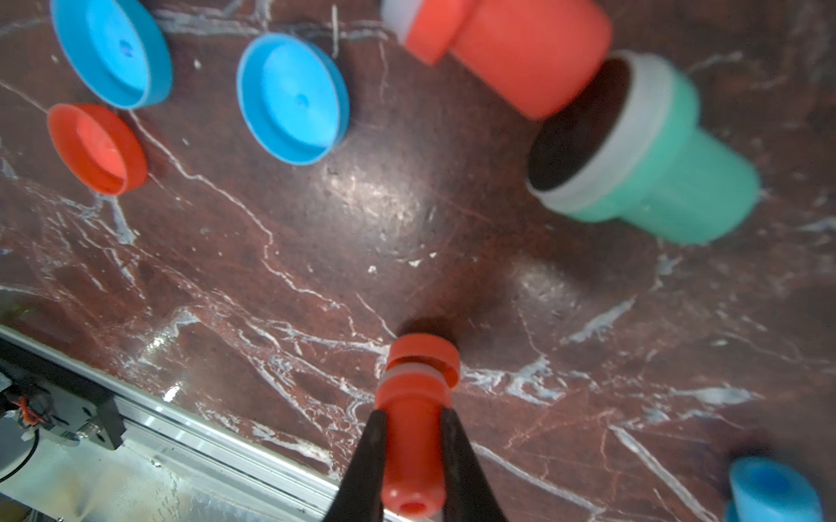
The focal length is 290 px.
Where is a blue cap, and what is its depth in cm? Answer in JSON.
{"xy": [291, 84], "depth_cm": 7.4}
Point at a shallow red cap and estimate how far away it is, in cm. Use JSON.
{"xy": [97, 145], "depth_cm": 9.7}
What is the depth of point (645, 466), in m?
0.114
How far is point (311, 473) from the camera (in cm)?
19.1
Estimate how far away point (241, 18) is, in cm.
7.1
